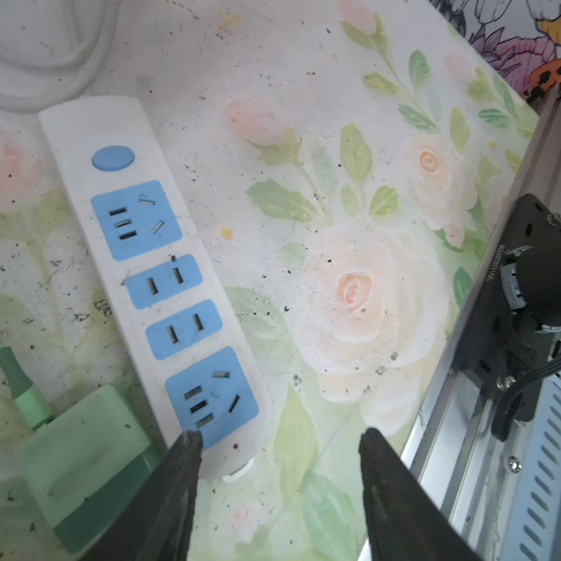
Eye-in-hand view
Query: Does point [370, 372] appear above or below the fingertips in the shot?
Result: above
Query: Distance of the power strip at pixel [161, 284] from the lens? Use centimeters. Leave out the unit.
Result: 15.4
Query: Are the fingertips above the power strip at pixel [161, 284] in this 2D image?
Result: no
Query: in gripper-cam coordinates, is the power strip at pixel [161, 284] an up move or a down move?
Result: up
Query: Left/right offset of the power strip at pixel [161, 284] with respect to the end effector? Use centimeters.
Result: left 5.7
